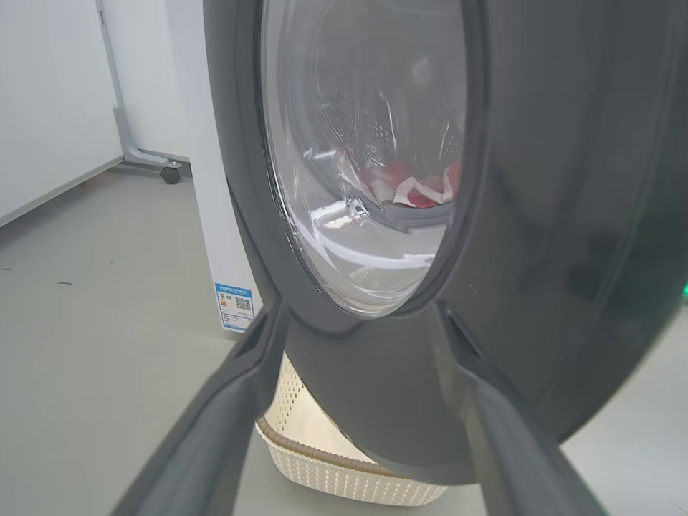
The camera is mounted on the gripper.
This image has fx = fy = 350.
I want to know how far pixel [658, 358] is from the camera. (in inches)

27.8in.

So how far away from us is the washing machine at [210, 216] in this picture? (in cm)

53.3cm.

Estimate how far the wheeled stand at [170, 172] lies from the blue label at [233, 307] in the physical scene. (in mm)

849mm.

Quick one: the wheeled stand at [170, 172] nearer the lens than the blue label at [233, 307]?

No.

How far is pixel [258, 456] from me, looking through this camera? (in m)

0.494m.

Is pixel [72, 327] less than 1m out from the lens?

Yes.

